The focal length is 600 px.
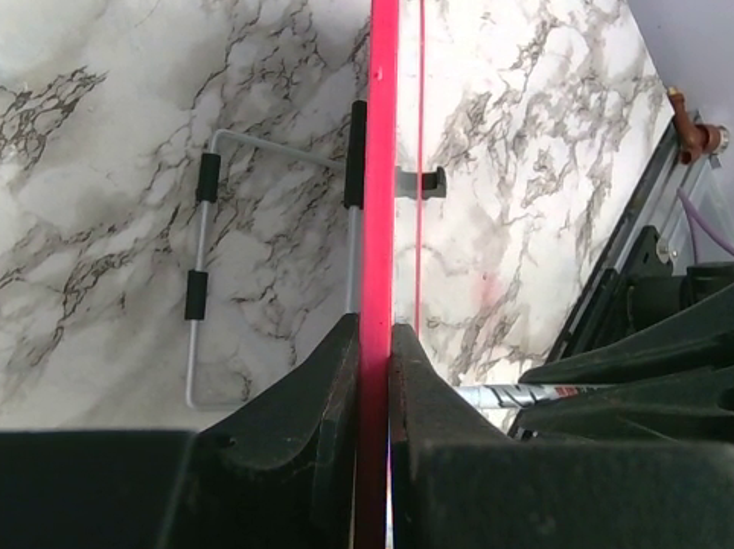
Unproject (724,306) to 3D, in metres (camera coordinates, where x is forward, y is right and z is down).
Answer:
(0.216, 0.134, 0.012)

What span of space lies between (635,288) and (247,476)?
0.624m

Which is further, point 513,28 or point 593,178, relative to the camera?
point 593,178

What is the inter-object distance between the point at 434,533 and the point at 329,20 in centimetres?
40.5

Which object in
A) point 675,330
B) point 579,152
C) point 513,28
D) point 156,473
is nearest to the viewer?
point 156,473

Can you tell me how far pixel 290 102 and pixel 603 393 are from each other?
250mm

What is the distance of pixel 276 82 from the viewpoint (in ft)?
1.195

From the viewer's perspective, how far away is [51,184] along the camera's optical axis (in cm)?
28.5

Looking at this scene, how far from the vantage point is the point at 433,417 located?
8.6 centimetres

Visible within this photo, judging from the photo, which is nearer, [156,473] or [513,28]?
[156,473]

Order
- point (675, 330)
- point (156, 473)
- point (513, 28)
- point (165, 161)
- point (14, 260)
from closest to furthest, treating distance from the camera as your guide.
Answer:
point (156, 473), point (675, 330), point (14, 260), point (165, 161), point (513, 28)

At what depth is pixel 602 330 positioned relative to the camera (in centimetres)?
56.9

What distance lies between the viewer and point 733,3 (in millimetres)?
624

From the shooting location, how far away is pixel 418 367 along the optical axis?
4.30 inches

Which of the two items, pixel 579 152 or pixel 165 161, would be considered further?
pixel 579 152

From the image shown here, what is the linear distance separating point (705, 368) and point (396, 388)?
0.163m

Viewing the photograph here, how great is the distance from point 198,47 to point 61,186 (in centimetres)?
10.9

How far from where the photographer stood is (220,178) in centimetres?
33.8

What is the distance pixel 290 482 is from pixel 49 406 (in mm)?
279

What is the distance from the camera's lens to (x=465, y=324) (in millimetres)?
457

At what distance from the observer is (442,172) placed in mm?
403

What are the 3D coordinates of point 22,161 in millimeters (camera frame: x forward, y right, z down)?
(278, -158, -52)

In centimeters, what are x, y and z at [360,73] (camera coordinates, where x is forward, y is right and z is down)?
(40.5, -0.4, -13.7)
